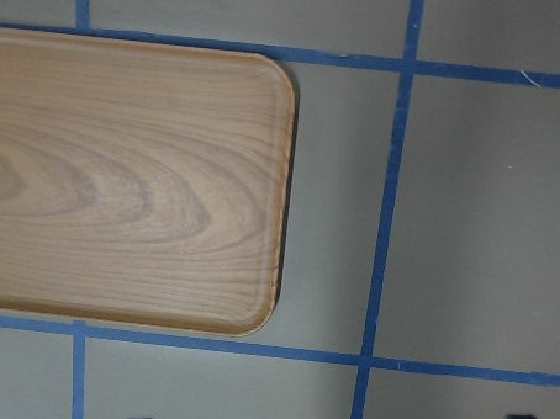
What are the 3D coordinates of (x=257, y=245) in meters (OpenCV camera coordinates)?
(-0.018, 0.029, 0.461)

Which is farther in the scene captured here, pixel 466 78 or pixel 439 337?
pixel 439 337

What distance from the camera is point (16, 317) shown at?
482 millimetres

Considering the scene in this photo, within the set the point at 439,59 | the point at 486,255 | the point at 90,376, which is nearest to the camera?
the point at 439,59

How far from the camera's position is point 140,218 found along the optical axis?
460mm

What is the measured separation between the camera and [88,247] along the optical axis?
46.6 centimetres

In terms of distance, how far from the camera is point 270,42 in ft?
1.41

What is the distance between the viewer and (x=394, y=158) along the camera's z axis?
17.50 inches

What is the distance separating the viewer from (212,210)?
1.496ft

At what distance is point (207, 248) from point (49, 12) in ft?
0.70

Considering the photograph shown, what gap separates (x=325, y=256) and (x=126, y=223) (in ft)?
0.53

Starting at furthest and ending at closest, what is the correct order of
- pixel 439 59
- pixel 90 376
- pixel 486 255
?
pixel 90 376, pixel 486 255, pixel 439 59

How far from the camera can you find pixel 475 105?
0.43 m

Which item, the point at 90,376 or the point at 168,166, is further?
the point at 90,376

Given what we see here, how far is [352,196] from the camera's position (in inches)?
17.78

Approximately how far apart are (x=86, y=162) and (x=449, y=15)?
29.6cm

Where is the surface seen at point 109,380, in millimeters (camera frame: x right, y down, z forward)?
(-148, 148, 492)

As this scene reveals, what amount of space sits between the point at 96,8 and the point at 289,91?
0.509 ft

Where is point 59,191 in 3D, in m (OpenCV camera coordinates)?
(-0.175, -0.014, 0.457)

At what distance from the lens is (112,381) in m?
0.49

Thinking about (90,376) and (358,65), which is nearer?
(358,65)

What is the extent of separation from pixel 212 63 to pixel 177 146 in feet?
0.23

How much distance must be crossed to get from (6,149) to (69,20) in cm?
11.2
